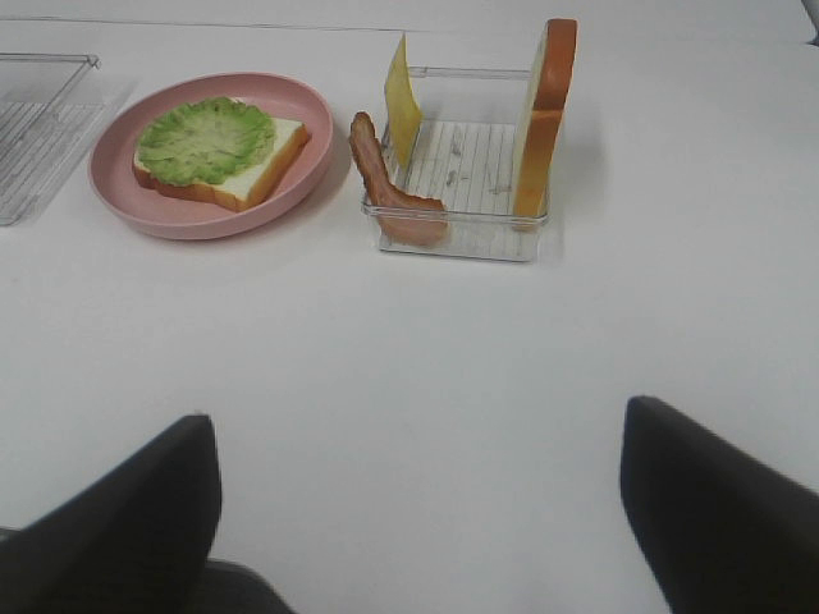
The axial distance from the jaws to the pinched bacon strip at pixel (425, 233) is 346 mm.
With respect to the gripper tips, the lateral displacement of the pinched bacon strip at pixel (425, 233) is 19 mm right.
